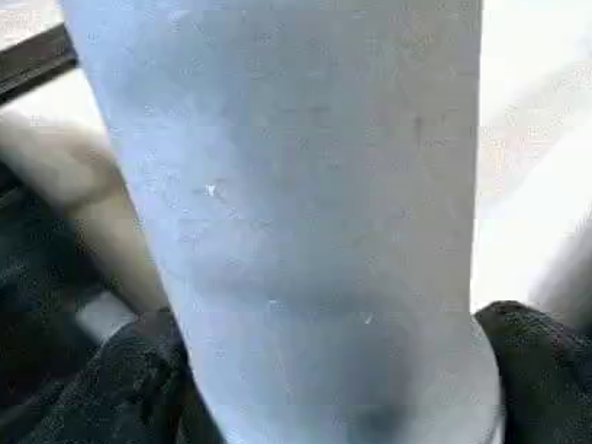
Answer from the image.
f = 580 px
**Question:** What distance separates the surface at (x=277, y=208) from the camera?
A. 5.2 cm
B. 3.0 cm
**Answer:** A

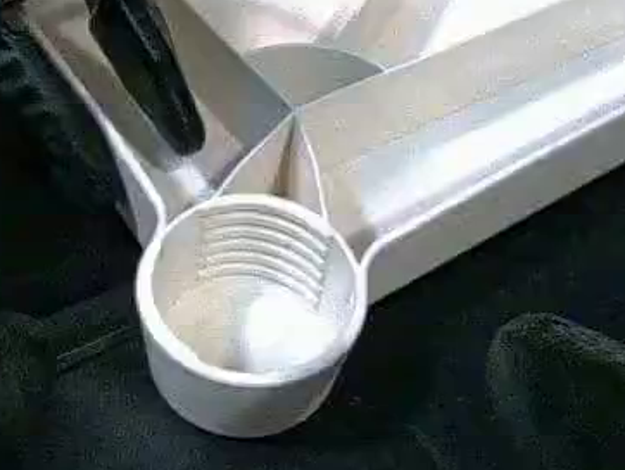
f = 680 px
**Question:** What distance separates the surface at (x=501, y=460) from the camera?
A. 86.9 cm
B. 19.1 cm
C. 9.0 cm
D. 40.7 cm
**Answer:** B

